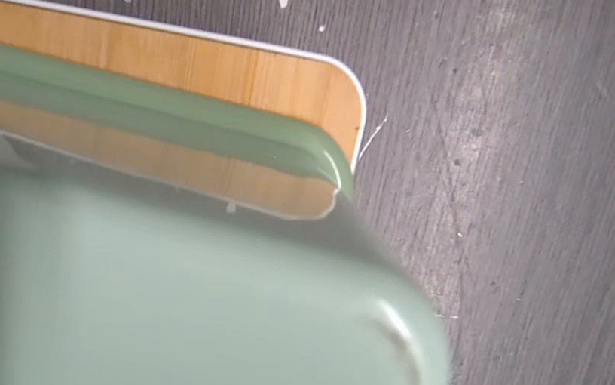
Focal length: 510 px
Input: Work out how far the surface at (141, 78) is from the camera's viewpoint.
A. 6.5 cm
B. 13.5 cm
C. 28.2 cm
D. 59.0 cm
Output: B. 13.5 cm
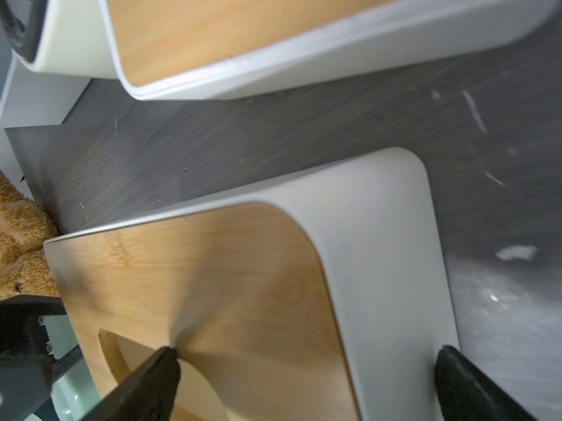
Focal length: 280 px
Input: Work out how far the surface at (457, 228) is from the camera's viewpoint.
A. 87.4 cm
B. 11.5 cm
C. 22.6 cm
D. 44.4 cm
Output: B. 11.5 cm
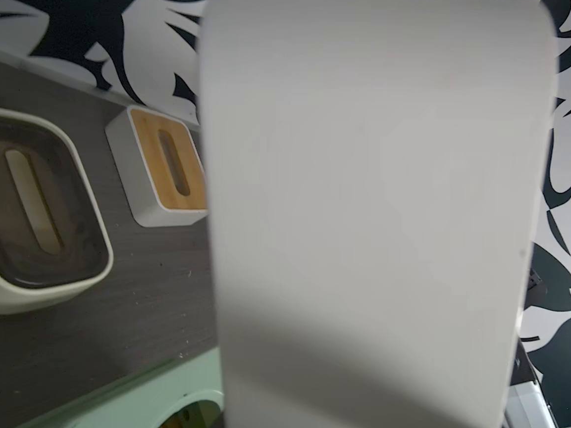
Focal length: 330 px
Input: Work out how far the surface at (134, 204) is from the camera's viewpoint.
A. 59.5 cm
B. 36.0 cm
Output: A. 59.5 cm
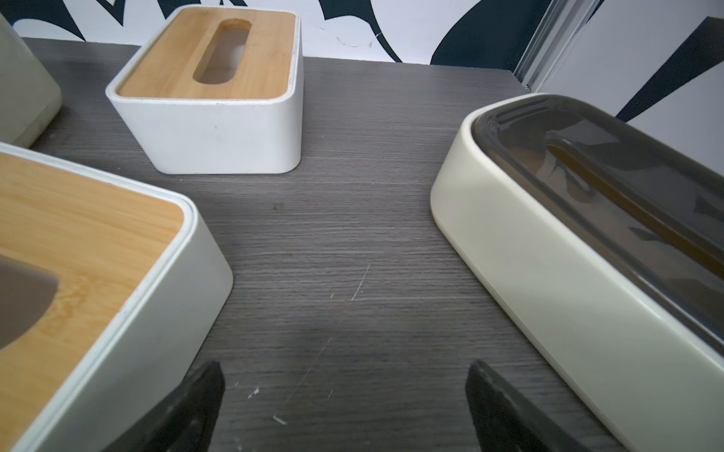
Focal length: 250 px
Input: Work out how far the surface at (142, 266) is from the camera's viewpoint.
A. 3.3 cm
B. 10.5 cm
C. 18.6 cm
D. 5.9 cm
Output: B. 10.5 cm
